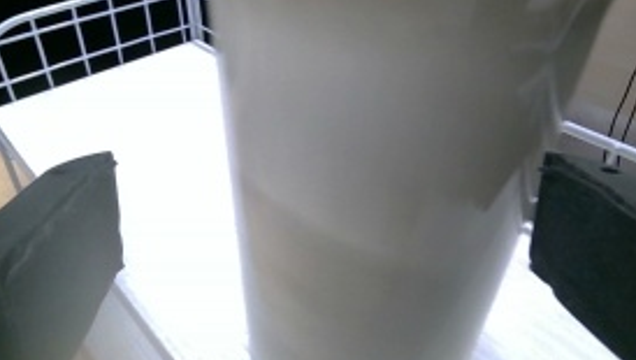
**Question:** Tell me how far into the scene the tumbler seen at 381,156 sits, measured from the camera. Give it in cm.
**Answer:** 9.5 centimetres

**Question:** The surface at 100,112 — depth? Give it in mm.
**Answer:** 290 millimetres

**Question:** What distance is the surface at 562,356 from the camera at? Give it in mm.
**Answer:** 190 millimetres

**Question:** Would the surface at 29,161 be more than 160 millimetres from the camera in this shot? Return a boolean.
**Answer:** true

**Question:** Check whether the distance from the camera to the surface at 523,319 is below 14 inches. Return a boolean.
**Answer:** true

